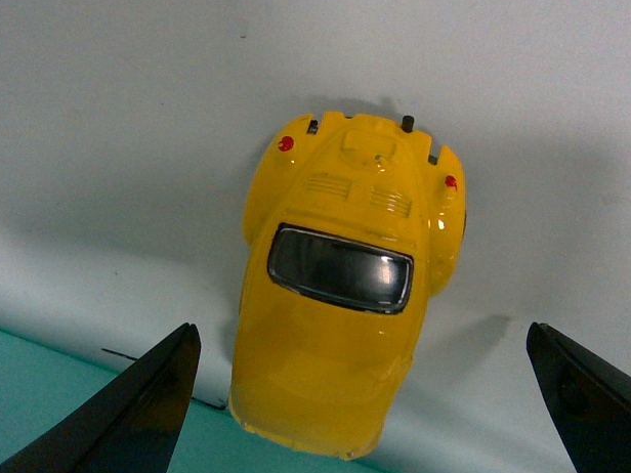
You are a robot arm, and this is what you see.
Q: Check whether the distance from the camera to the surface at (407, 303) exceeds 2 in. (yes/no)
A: yes
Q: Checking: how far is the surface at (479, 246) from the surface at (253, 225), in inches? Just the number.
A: 2.2
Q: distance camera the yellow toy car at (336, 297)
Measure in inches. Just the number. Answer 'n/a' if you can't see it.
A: 2.9
